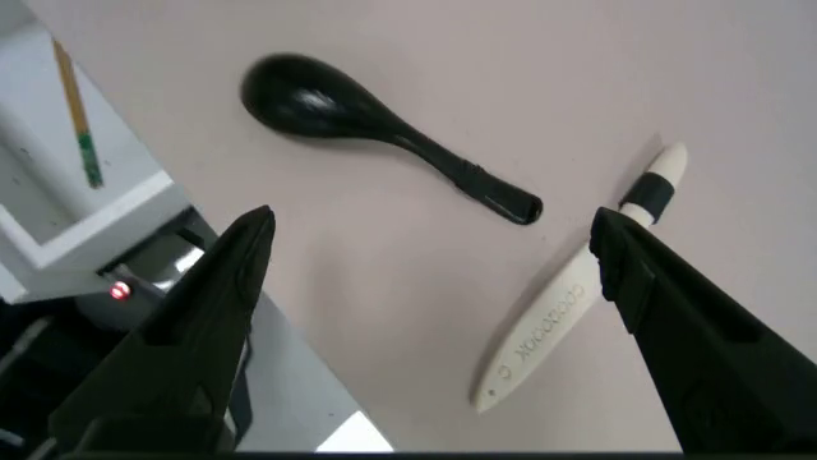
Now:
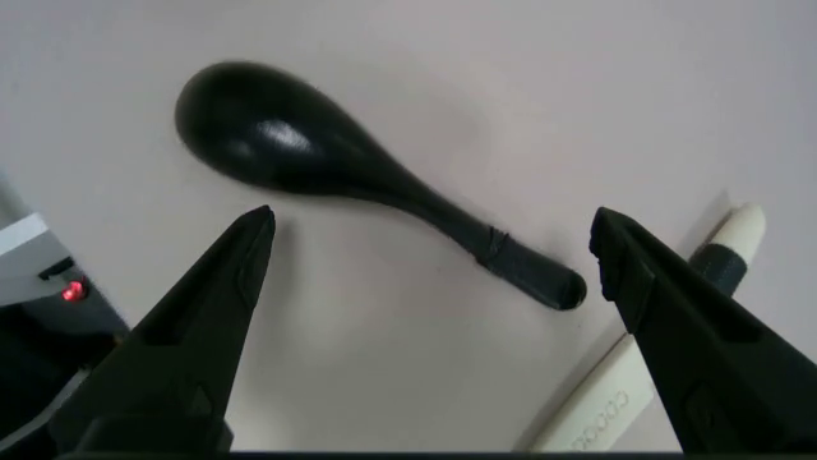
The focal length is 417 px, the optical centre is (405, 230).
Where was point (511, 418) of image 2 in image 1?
[493, 307]
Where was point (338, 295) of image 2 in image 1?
[358, 216]
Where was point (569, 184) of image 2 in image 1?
[527, 131]
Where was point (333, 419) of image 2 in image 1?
[361, 304]
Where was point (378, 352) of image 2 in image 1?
[389, 256]
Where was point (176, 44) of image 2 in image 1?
[234, 44]
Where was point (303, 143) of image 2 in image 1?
[329, 105]
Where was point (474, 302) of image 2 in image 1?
[458, 220]
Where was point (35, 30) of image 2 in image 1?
[144, 41]
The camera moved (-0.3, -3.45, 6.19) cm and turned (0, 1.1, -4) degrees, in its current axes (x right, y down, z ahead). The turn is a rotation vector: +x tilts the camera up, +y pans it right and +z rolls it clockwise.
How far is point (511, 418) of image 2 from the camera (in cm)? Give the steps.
Match in image 1: (493, 307)
Lens distortion: small
Without the rotation = (493, 307) rotated by (0, -1.1, 4) degrees = (479, 312)
Parallax in y = 312 - 418 = -106 px
Pixels from centre = 312 - 230 = 82 px
Depth = (focal length * move down - pixels from centre * move ahead) / parallax = (417 * (-3.45) - 82 * 6.19) / (-106) = (-1438.65 - 507.58) / (-106) = -1946.23 / (-106) = 18.4 cm
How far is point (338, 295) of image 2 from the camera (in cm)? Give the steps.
Match in image 1: (358, 216)
Lens distortion: small
Without the rotation = (358, 216) rotated by (0, -1.1, 4) degrees = (351, 212)
Parallax in y = 212 - 295 = -83 px
Pixels from centre = 212 - 230 = -18 px
Depth = (focal length * move down - pixels from centre * move ahead) / parallax = (417 * (-3.45) - (-18) * 6.19) / (-83) = (-1438.65 - (-111.42)) / (-83) = -1327.23 / (-83) = 16.0 cm
